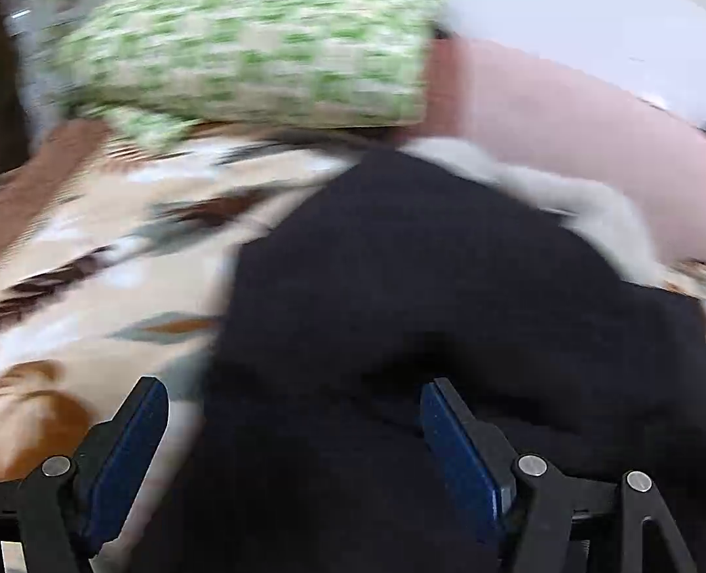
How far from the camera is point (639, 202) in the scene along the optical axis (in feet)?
1.663

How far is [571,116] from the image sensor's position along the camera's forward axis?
19.42 inches

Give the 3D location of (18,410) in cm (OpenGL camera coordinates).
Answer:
(-20.9, -8.3, -18.2)

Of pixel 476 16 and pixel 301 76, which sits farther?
pixel 476 16

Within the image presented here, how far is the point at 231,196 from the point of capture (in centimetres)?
40.6

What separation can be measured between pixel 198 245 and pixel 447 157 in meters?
0.266

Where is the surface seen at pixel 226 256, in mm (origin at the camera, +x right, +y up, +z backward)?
(-117, 28, -361)

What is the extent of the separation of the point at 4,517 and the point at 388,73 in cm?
45.3

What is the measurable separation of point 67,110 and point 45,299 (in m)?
0.618

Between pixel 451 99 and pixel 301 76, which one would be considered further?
pixel 451 99

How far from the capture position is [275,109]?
0.446m

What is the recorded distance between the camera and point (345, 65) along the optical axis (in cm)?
39.2

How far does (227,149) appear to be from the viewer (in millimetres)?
486

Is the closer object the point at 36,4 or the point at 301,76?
the point at 301,76

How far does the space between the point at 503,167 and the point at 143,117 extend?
0.477 metres

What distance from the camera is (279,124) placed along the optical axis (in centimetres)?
47.7

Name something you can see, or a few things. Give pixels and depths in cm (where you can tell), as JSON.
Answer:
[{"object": "bedspread", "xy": [50, 311], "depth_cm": 27.4}, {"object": "pale fur collar", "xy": [561, 193], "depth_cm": 42.3}, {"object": "large black coat", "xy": [430, 311]}, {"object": "pink pillow", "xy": [561, 114], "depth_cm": 49.3}, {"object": "green-checked pillow", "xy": [259, 42], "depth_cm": 38.9}]

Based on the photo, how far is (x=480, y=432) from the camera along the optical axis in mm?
89
